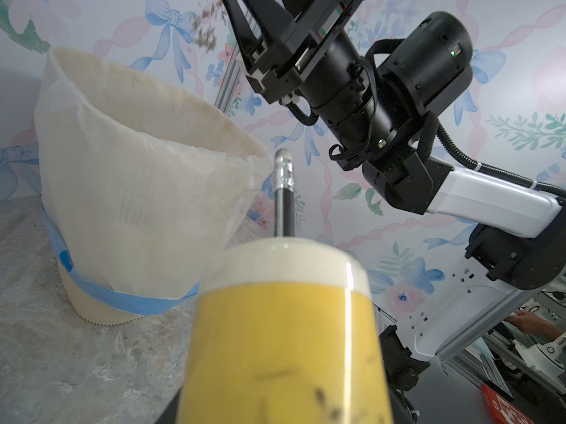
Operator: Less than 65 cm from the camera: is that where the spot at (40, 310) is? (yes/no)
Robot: yes
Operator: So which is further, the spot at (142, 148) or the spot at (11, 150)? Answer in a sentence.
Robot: Between the spot at (11, 150) and the spot at (142, 148), the one that lies farther from the camera is the spot at (11, 150).
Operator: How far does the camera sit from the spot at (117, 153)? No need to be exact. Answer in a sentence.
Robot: The spot at (117, 153) lies at roughly 22 cm from the camera.
